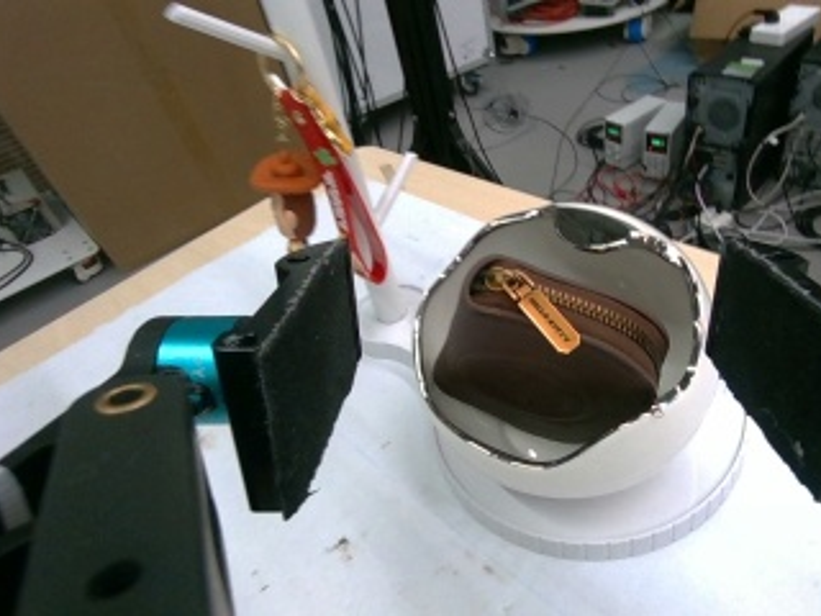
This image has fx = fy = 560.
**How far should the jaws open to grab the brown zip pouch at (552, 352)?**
Close to 78 millimeters.

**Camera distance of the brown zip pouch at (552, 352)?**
Estimated at 195 millimeters.

